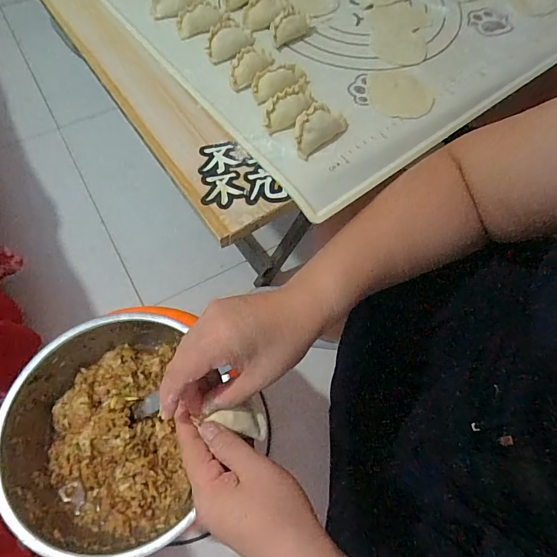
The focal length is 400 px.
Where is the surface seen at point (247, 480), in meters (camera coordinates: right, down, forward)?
(-0.020, 0.132, 0.264)

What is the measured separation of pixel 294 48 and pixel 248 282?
1.742 ft

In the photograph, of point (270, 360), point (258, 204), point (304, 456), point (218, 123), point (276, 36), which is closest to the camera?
point (270, 360)

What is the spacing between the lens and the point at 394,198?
1.151 feet

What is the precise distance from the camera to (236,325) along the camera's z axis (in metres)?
0.272

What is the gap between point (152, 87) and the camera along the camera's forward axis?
39.7 cm

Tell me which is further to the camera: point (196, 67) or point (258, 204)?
point (196, 67)

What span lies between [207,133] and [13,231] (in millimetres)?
754

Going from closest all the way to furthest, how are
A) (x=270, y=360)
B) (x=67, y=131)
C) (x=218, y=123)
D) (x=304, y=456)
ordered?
1. (x=270, y=360)
2. (x=218, y=123)
3. (x=304, y=456)
4. (x=67, y=131)

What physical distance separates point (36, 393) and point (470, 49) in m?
0.598

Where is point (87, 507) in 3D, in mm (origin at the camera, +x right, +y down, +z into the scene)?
(-196, 235, 413)

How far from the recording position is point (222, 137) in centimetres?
36.8

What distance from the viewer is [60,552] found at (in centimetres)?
35.2

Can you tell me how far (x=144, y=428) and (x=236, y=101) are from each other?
35.7cm

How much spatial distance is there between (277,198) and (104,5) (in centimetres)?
32.3

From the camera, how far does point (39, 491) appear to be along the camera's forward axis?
15.86 inches

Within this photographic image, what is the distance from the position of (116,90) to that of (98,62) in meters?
0.044

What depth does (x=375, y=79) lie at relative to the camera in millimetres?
405

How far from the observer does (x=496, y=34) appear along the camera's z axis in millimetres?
446

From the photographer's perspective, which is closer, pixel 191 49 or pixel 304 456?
pixel 191 49

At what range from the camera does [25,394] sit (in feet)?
1.395

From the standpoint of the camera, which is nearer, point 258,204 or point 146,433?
point 258,204

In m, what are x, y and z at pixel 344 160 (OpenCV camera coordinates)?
(0.059, -0.104, 0.356)
